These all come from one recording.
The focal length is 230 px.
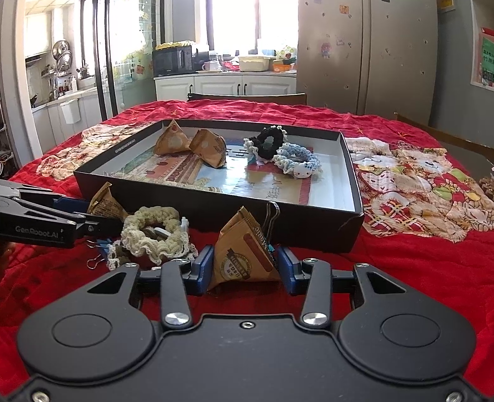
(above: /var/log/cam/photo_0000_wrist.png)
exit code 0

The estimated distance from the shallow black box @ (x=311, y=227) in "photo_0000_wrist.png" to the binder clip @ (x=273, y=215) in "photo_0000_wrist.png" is 32 millimeters.
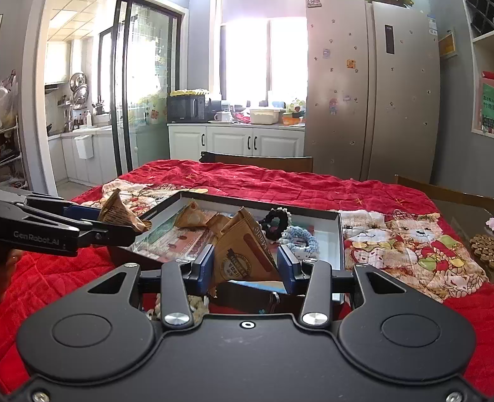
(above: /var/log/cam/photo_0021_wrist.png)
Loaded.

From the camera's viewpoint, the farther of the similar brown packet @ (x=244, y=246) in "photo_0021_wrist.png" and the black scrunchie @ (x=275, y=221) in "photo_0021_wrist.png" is the black scrunchie.
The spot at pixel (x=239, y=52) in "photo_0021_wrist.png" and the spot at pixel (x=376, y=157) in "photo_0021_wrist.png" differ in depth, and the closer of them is the spot at pixel (x=376, y=157) in "photo_0021_wrist.png".
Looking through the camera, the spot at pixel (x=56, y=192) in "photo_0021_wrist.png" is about 1196 millimeters away.
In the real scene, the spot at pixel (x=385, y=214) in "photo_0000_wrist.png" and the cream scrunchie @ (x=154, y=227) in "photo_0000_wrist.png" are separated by 235 millimeters, point to point.
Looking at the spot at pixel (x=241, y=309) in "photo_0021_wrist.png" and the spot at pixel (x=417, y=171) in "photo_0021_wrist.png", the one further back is the spot at pixel (x=417, y=171) in "photo_0021_wrist.png".
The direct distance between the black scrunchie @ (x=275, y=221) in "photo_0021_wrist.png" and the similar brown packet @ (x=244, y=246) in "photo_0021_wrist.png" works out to 286 millimeters.
